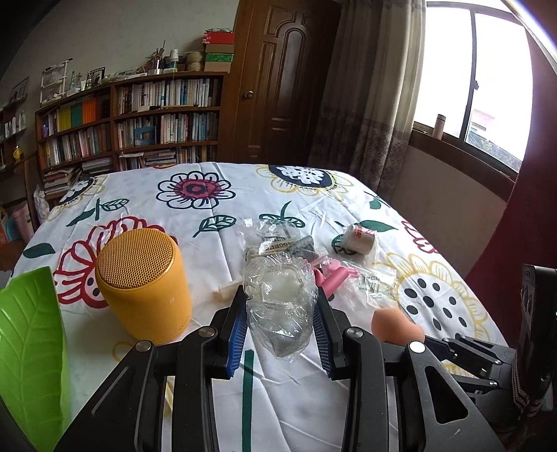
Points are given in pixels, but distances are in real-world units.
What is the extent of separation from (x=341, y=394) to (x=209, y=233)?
244 millimetres

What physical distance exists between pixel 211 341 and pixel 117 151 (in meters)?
1.653

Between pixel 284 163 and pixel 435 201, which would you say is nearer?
pixel 435 201

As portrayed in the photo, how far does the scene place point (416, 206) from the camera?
3.669 ft

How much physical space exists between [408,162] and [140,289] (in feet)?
4.785

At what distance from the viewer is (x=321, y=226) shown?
33.8 centimetres

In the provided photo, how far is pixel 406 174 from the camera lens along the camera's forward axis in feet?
3.819

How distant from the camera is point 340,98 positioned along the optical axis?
1315 millimetres

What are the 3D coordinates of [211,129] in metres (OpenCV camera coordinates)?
(-0.483, -0.762, 1.345)

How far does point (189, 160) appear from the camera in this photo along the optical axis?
4.642ft

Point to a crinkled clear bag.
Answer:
(278, 306)

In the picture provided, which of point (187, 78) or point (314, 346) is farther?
point (187, 78)

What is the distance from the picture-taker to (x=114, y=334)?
14.0 cm

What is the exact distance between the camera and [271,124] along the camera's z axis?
1.628 metres

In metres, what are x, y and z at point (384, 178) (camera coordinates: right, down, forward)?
(0.682, -0.369, 1.240)

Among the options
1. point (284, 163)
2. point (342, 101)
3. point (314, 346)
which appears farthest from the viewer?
point (284, 163)

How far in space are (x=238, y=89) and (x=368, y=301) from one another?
1684mm

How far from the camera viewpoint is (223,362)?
0.065m
